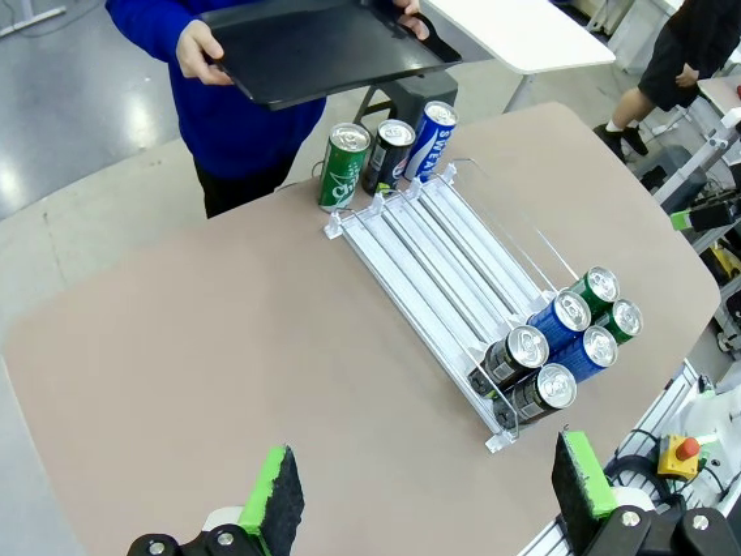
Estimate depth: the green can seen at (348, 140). About 56.2 cm.
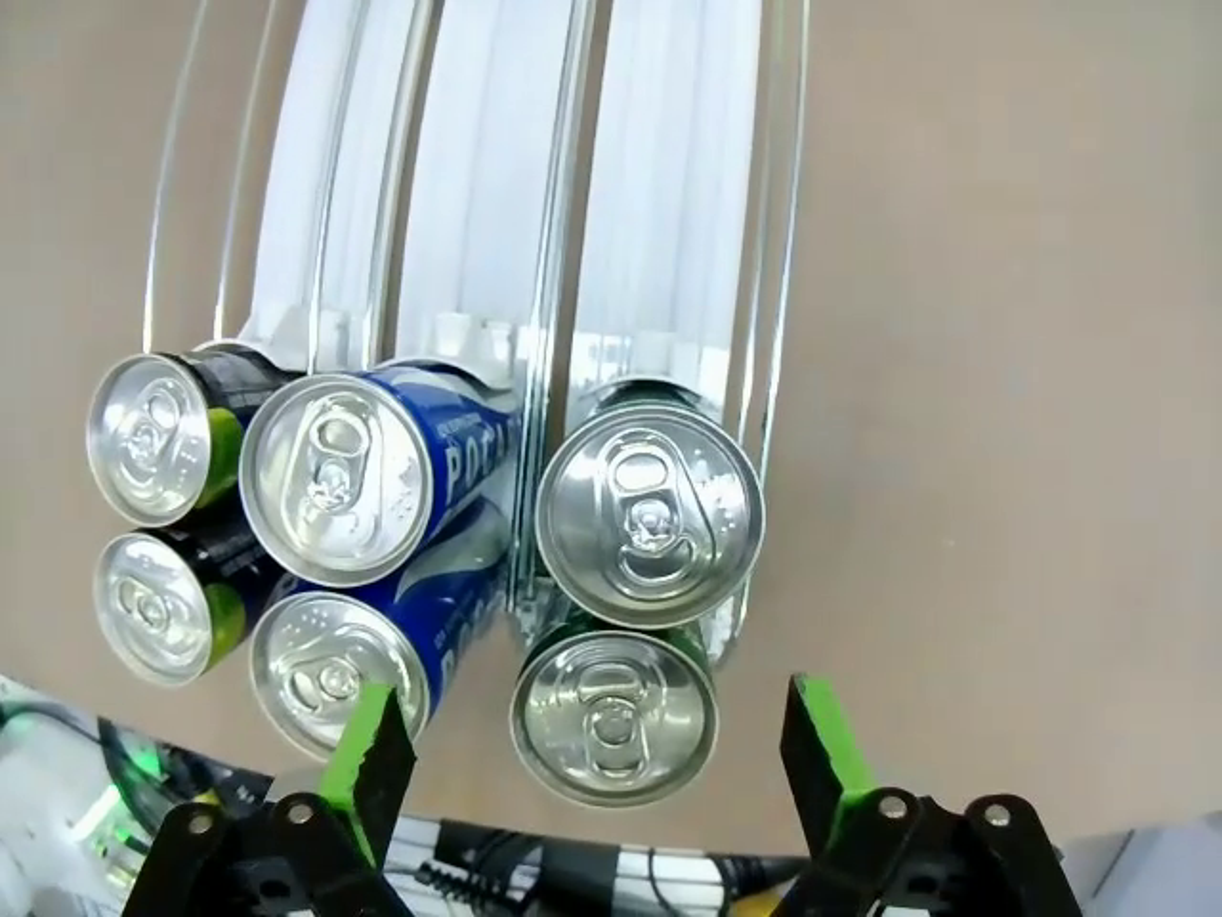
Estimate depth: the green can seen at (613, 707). About 16.0 cm.
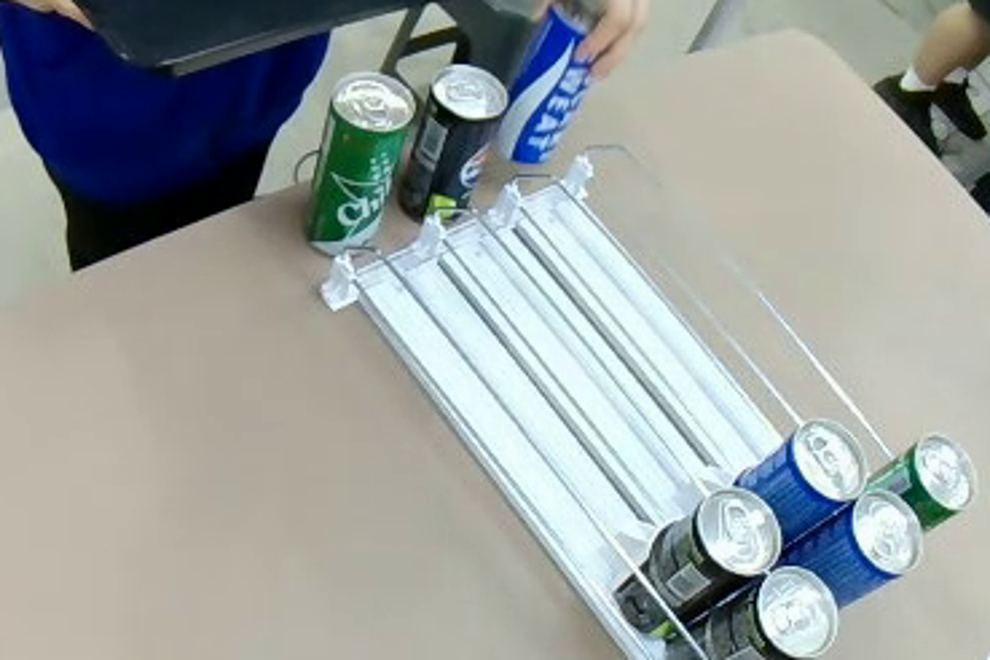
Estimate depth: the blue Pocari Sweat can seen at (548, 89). About 64.6 cm.
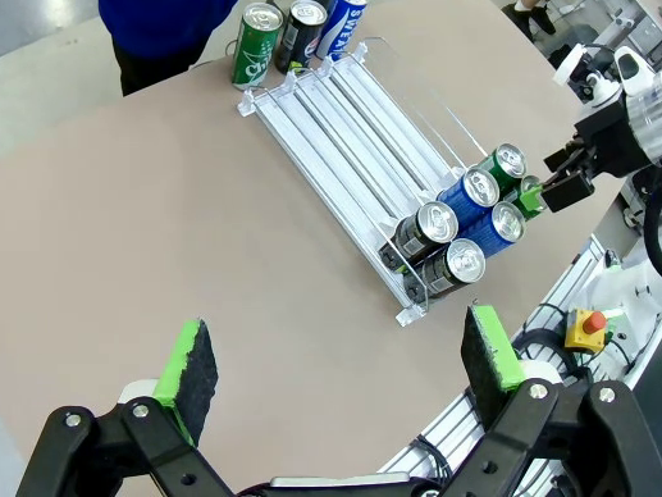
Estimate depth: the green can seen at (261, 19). About 56.2 cm.
